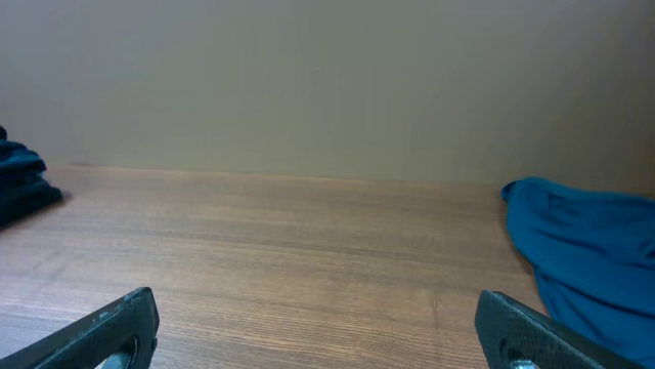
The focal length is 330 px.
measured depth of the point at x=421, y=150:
59.1 cm
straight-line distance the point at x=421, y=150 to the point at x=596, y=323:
35.4 cm
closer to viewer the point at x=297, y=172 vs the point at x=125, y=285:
The point at x=125, y=285
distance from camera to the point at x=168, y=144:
66.6 cm
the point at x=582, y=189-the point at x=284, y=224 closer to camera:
The point at x=284, y=224
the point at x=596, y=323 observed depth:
30.1 cm
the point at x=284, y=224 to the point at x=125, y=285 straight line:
21.0 cm
